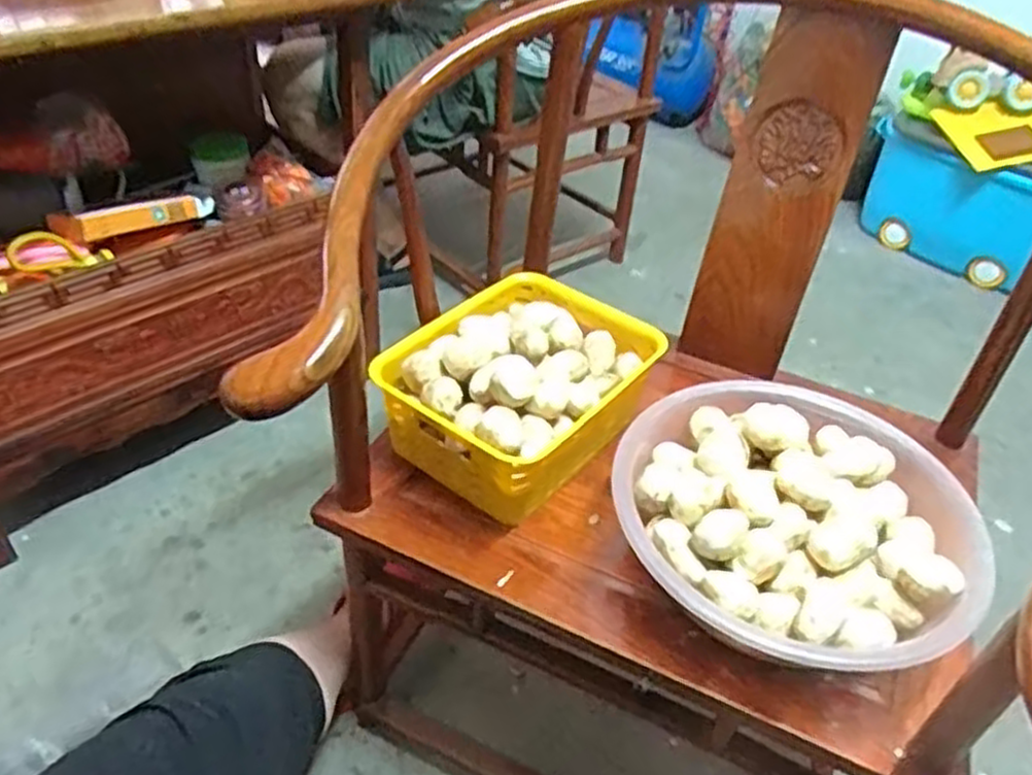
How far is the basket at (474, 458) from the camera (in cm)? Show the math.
Opposite edges: (416, 468), (597, 298)
True size: about 25.0 cm
Size in the image = sqrt((597 - 416)^2 + (468 - 298)^2) = 248 px
Focal length: about 780 px
Depth = focal length * true size / size in the image = 780 * 25.0 / 248 = 78.6 cm
